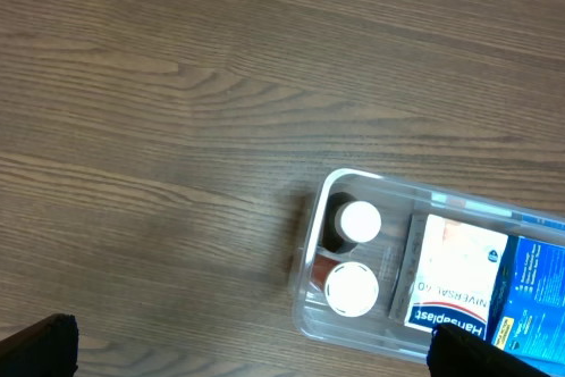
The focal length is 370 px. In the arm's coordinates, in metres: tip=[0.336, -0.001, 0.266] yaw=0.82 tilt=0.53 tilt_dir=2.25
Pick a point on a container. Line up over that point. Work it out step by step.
Container: at (564, 232)
Going straight down, the gripper lands at: (228, 258)
Gap right in the image ~ 0.268 m
Gap up in the image ~ 0.028 m
Image right, in the arm's axes = (cos(yaw), sin(yaw)) = (cos(0.82), sin(0.82)) = (0.682, 0.731)
Image up, in the arm's axes = (-sin(yaw), cos(yaw)) = (-0.731, 0.682)
Move = gap right * image right + gap up * image up = 0.268 * (0.682, 0.731) + 0.028 * (-0.731, 0.682) = (0.162, 0.215) m
Goal = tip + move = (0.336, -0.001) + (0.162, 0.215) = (0.498, 0.214) m
Length of the move = sqrt(0.162**2 + 0.215**2) = 0.269 m
Lined up already (within 0.02 m)? 0.269 >= 0.02, so no
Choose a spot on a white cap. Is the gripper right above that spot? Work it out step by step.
White cap: at (353, 285)
Going straight down, the gripper lands at: (228, 258)
Gap right in the image ~ 0.076 m
Gap up in the image ~ -0.007 m
Image right, in the arm's axes = (cos(yaw), sin(yaw)) = (cos(0.82), sin(0.82)) = (0.682, 0.731)
Image up, in the arm's axes = (-sin(yaw), cos(yaw)) = (-0.731, 0.682)
Move = gap right * image right + gap up * image up = 0.076 * (0.682, 0.731) + (-0.007) * (-0.731, 0.682) = (0.057, 0.051) m
Goal = tip + move = (0.336, -0.001) + (0.057, 0.051) = (0.393, 0.050) m
Length of the move = sqrt(0.057**2 + 0.051**2) = 0.076 m
Lined up (within 0.02 m)? 0.076 >= 0.02, so no
